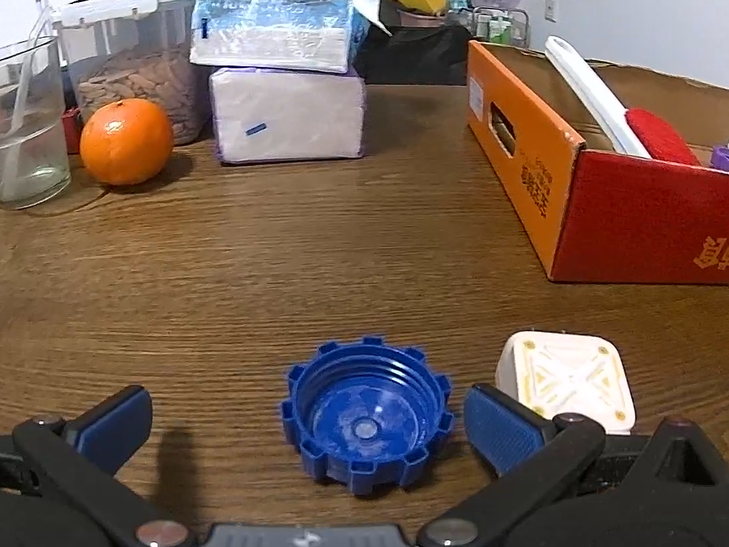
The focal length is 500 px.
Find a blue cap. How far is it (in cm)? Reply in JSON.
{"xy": [364, 413], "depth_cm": 15.9}
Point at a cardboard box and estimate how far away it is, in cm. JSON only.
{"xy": [604, 216], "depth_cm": 19.5}
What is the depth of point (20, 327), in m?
0.21
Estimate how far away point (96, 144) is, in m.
0.29
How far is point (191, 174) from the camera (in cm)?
33.1
